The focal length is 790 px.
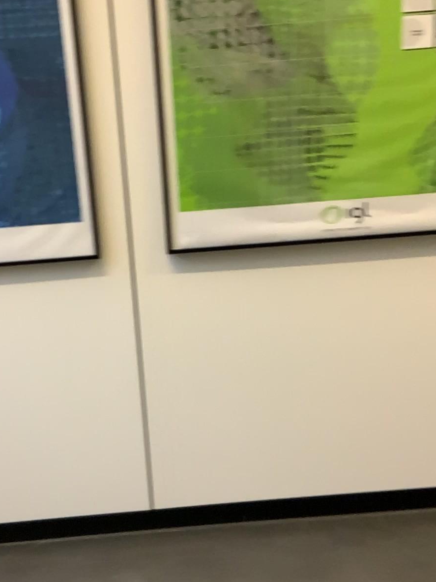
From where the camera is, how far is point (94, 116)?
1.87m

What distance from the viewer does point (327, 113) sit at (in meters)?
1.90

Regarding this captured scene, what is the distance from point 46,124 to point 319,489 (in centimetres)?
128

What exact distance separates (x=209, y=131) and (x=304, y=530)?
45.7 inches

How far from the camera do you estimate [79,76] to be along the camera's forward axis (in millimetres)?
1829

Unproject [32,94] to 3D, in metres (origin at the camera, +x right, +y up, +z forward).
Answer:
(-0.44, 0.47, 1.83)

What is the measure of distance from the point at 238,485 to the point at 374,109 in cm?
111

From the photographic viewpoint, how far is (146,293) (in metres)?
2.05

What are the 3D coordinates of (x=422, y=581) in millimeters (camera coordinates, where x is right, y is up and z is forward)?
(520, -739, 2087)

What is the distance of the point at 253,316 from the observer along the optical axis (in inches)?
82.7

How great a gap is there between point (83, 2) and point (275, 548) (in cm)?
152

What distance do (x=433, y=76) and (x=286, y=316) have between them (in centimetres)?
70

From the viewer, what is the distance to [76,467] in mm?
2213

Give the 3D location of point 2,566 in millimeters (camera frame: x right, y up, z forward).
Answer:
(-588, -750, 2162)

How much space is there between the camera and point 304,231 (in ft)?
6.59

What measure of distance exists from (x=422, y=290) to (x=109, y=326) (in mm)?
833

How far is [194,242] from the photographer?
6.56ft

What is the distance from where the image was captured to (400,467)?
90.8 inches
